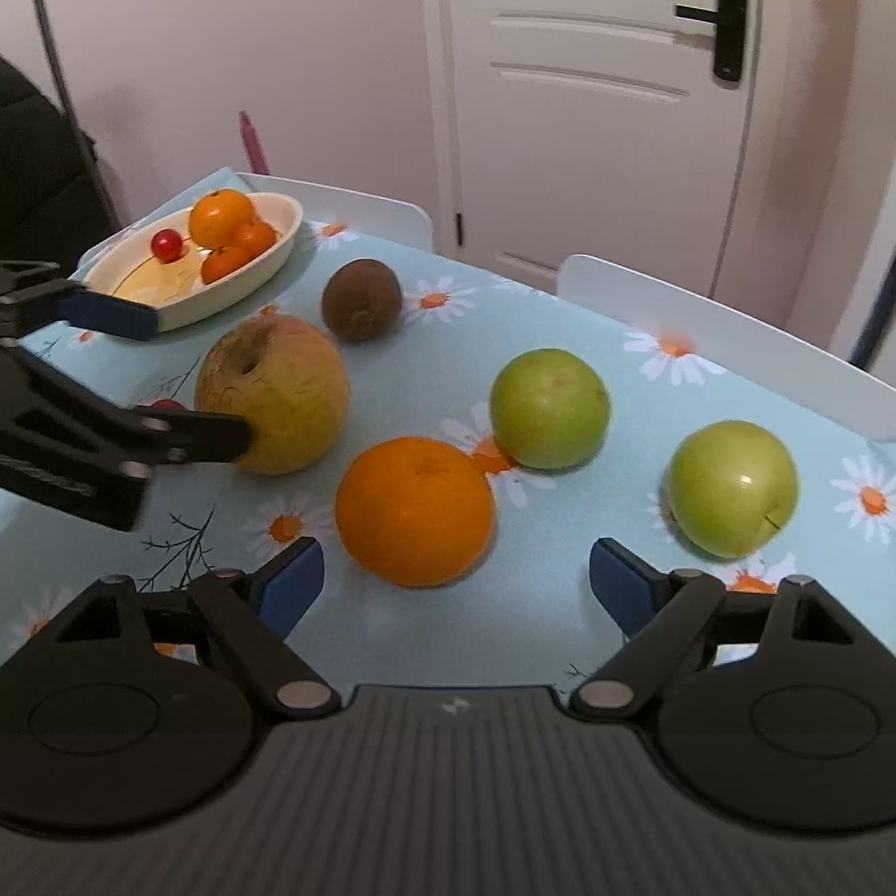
If a depth image from this camera shows near things brighter, would the brown fuzzy kiwi appear brighter than the large round orange at <413, 502>?
Options: yes | no
no

If pixel size alone were used to judge real size, would that method overestimate or underestimate the large round orange at <413, 502> relative to the brown fuzzy kiwi?
Options: overestimate | underestimate
overestimate

If this photo were rotated 180 degrees, which side would the light-blue daisy-print cloth at <884, 555> be on, left or right?
Options: right | left
left

